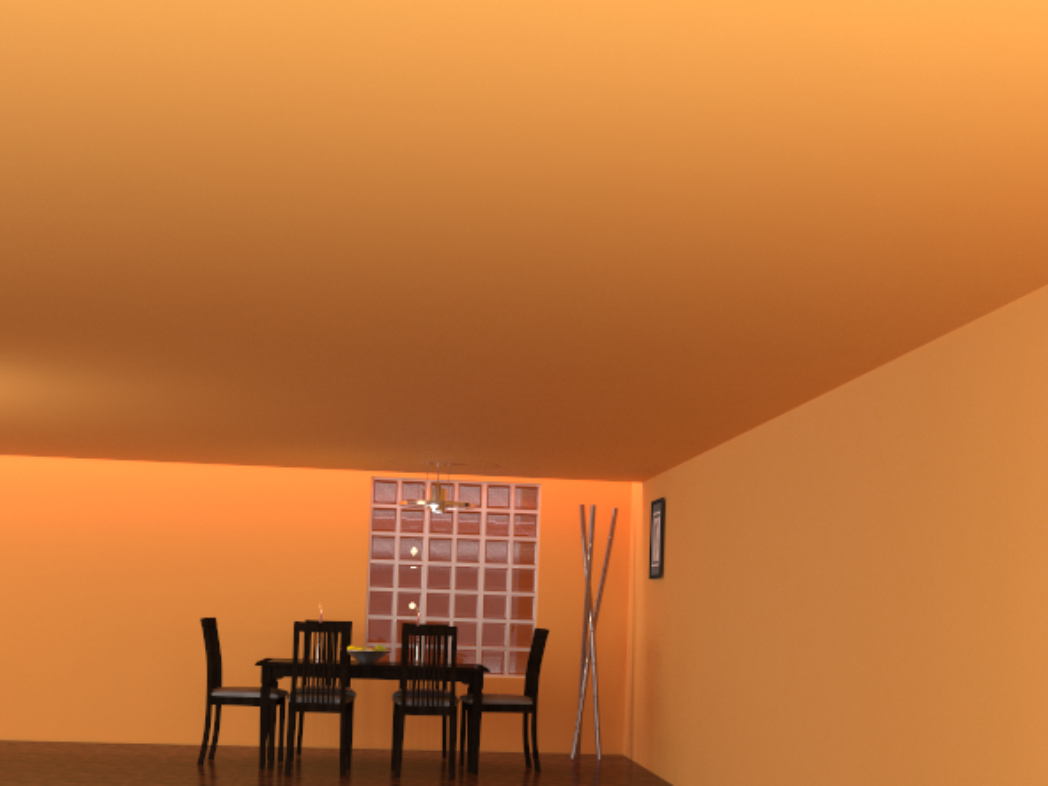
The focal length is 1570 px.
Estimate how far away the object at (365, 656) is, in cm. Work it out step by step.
Edges: (348, 654), (389, 654)
Physical size ≈ 23.4 cm
Size in pixels = 389 - 348 = 41 px
Depth = focal length · physical size / size in pixels = 1570 · 23.4 / 41 = 896.0 cm
